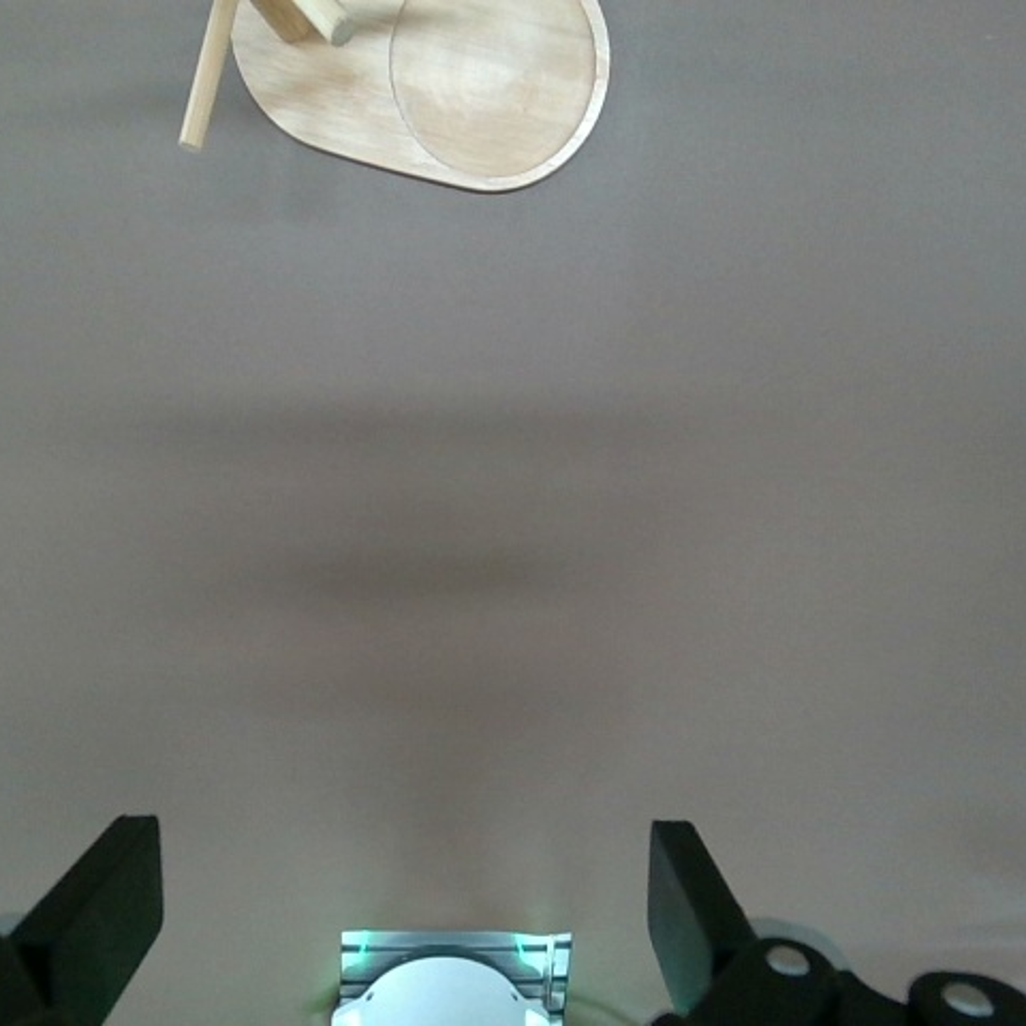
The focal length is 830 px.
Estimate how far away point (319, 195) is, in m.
0.502
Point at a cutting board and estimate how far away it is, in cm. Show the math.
Location: (471, 95)
Edge pixels: (253, 96), (603, 96)
Size in pixels = 603 - 253 = 350 px
Actual size ~ 20.4 cm
Depth = focal length * actual size / size in pixels = 830 * 20.4 / 350 = 48.4 cm
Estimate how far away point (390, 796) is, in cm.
65.0
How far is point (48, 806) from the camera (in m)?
0.644
